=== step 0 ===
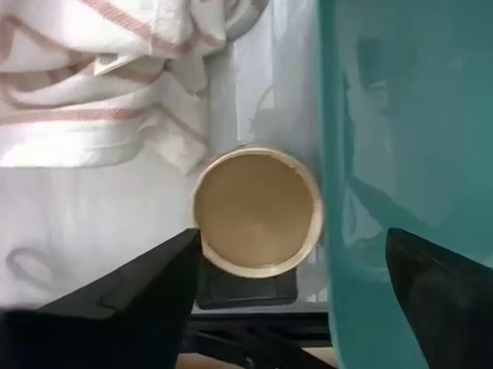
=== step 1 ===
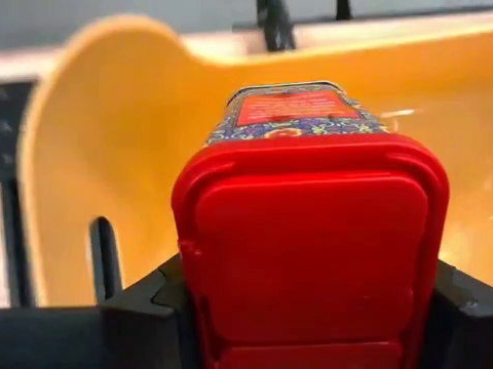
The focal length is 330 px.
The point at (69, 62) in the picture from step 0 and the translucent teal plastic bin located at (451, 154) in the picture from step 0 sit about 24.8cm from each other.
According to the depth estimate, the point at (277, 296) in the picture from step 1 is 6.3cm from the camera.
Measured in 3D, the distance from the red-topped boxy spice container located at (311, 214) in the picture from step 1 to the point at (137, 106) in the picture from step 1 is 9.5cm.
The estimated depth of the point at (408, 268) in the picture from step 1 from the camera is 5.9cm.
